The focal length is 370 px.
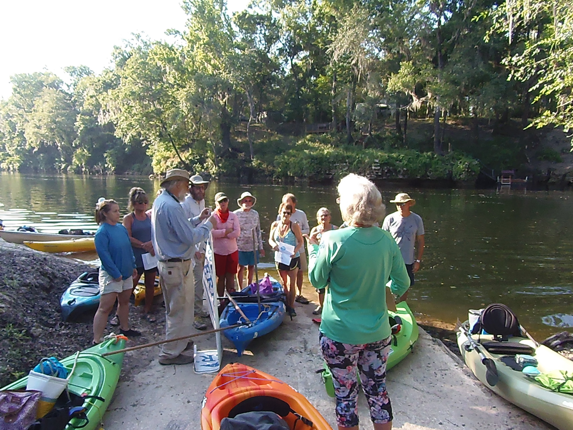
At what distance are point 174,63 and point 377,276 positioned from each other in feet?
128

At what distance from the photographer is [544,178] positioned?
28.2m

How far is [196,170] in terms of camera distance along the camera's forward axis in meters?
40.2

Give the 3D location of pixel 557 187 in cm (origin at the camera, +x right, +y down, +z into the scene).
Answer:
(1922, -197, 2655)

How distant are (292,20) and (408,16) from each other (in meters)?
14.1

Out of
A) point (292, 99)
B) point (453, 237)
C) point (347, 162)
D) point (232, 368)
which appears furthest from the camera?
point (292, 99)

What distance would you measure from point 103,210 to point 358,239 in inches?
121

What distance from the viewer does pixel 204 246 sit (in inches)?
212

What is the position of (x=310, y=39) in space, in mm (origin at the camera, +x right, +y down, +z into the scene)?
(2452, -18212, 38938)

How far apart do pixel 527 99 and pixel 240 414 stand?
3540cm

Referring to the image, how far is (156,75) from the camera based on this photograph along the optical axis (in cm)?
3728

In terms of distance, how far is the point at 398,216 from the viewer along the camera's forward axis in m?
5.29

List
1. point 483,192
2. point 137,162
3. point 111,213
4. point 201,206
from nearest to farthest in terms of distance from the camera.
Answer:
point 111,213 → point 201,206 → point 483,192 → point 137,162

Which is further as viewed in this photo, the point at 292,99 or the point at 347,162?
the point at 292,99

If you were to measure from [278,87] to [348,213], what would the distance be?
135ft

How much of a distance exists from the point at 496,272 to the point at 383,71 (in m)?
25.2

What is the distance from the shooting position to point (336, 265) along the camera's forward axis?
2217 mm

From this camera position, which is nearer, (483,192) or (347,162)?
(483,192)

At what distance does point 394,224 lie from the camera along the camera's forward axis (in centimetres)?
529

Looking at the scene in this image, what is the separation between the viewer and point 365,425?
305 centimetres

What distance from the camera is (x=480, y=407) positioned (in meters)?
3.45

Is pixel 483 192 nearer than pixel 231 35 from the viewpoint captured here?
Yes

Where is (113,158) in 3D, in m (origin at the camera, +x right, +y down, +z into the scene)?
(-24.39, -7.99, 52.81)
